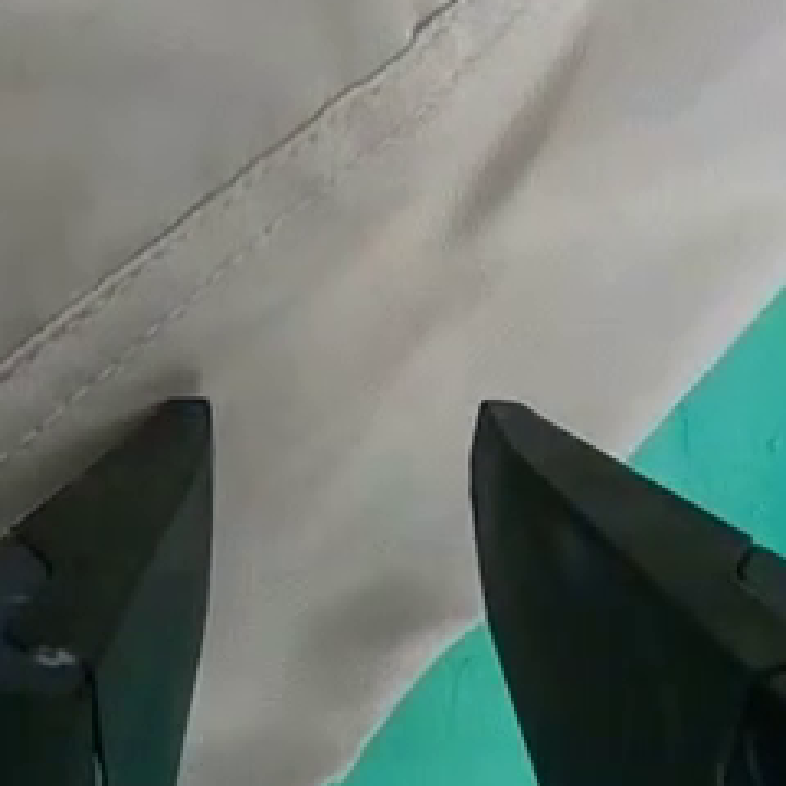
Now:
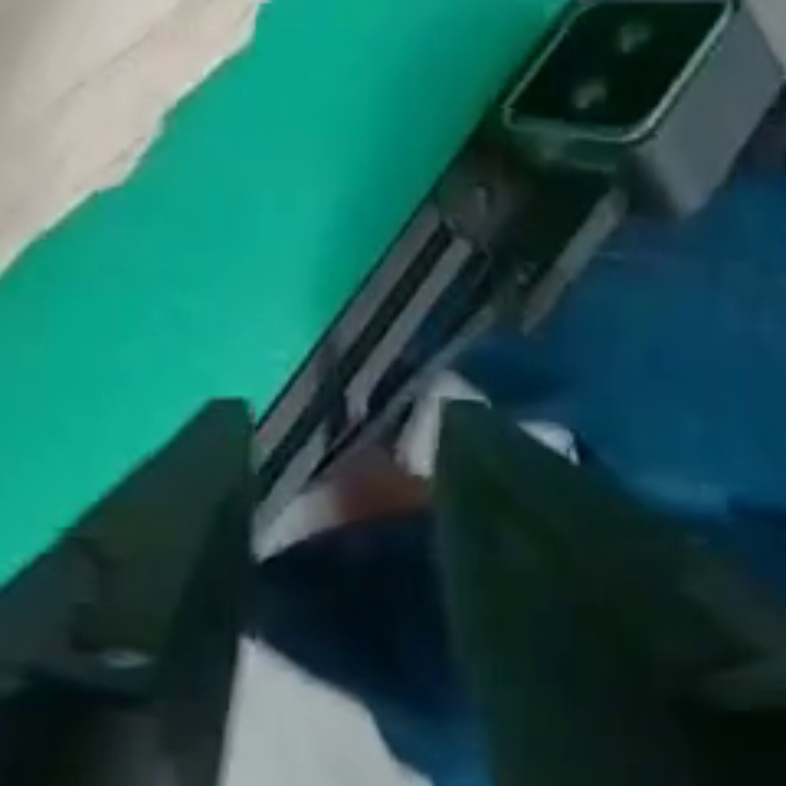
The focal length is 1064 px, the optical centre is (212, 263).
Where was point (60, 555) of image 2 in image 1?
on the gripper
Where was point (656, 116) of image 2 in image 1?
out of view
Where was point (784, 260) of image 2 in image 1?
out of view
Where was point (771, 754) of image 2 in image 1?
on the gripper
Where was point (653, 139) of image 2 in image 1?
out of view
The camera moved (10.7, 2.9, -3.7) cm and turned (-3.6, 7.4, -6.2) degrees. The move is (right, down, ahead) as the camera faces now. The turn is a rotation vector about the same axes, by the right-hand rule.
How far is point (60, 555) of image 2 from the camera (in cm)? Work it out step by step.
Match in image 1: it moves with the camera, so can't triangulate
Depth ≈ 7.1 cm
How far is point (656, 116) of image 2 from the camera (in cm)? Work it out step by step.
Match in image 1: out of view, so can't triangulate
Depth ≈ 22.1 cm
